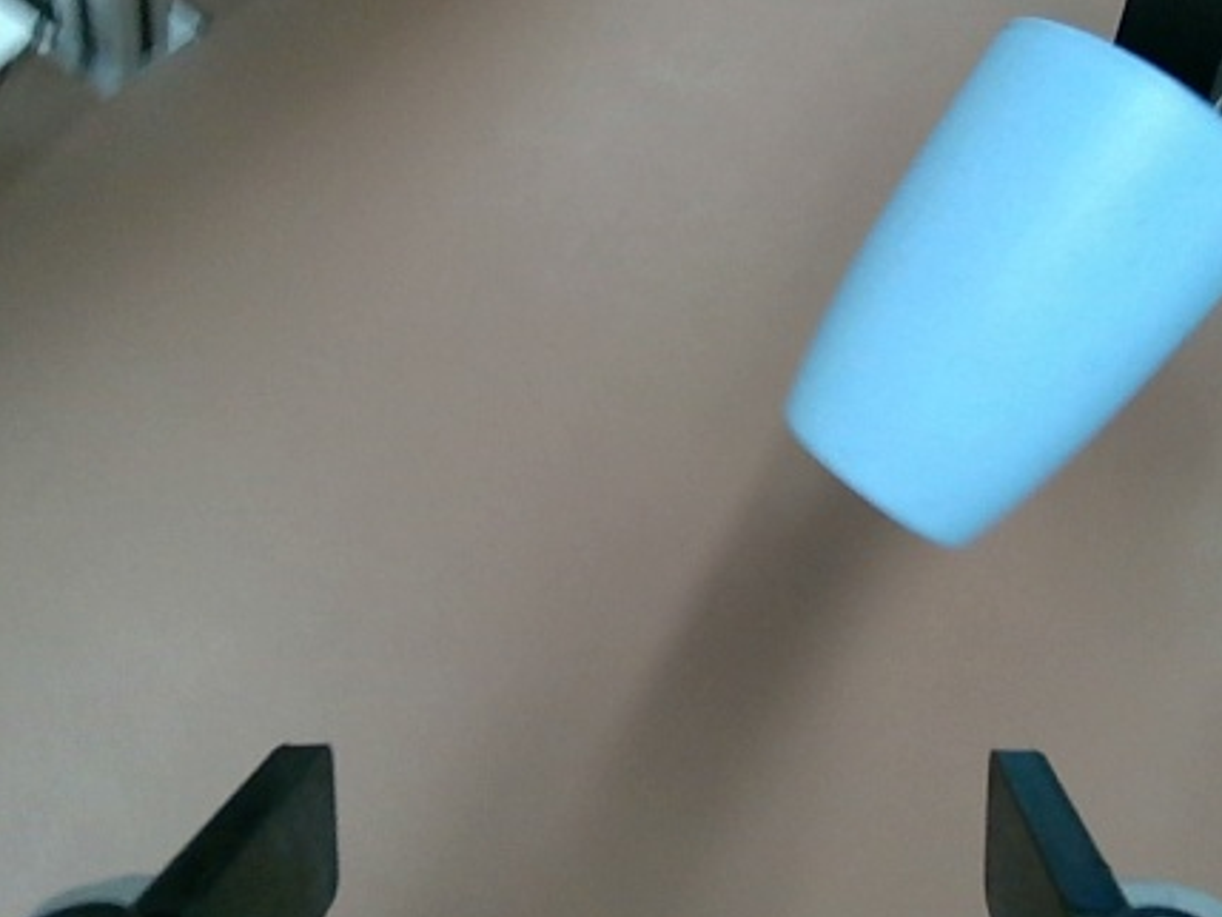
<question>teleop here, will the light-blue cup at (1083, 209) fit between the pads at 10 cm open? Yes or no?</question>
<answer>yes</answer>
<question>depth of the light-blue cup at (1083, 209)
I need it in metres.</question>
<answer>0.239 m</answer>
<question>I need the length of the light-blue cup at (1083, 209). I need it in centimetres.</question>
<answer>11.7 cm</answer>
